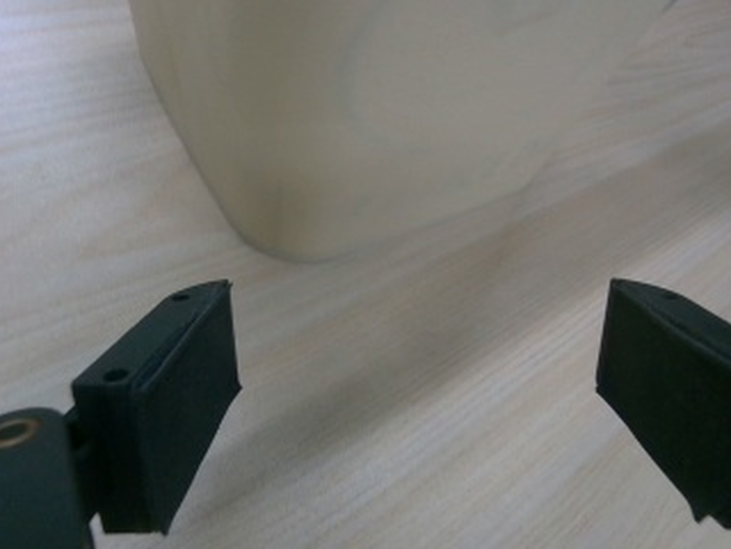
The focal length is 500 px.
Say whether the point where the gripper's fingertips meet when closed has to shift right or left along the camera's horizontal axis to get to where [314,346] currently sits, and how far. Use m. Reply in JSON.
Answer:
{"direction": "left", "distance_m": 0.029}

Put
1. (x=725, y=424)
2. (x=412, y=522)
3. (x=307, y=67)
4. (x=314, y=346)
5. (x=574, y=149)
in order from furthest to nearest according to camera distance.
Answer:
(x=574, y=149) → (x=314, y=346) → (x=412, y=522) → (x=307, y=67) → (x=725, y=424)

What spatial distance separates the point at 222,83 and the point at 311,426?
0.305 ft

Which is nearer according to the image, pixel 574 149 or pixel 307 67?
pixel 307 67

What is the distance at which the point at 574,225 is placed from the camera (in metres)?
0.210

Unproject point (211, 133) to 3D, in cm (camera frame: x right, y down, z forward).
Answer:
(-4.5, -4.1, 14.6)

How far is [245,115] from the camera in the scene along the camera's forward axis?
119mm

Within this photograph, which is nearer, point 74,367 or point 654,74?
point 74,367

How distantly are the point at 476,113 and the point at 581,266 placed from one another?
0.291 ft

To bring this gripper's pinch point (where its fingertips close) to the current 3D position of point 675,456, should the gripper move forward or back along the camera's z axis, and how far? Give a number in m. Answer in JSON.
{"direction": "back", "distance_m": 0.037}

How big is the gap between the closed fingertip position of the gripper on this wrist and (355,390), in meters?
0.048

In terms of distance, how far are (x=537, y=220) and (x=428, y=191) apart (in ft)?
0.212

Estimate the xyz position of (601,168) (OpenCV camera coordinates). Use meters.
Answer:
(0.115, -0.052, 0.237)

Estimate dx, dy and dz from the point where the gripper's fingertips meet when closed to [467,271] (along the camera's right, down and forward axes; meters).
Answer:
(0.025, -0.009, 0.071)

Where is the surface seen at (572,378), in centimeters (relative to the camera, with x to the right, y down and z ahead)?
(7.1, 3.6, 16.8)

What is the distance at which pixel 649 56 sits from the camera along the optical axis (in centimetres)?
31.5

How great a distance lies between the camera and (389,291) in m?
0.172

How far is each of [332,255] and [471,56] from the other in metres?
0.079

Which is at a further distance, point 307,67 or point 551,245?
point 551,245

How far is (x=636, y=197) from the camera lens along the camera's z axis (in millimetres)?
230

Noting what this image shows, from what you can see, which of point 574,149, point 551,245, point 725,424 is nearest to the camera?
point 725,424

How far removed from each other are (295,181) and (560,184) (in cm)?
14.1

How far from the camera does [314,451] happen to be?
0.137 metres

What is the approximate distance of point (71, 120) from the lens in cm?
18.3

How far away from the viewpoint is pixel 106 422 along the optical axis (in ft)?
0.191

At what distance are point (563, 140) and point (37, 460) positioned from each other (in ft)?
0.811

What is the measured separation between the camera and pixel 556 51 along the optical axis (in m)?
0.138
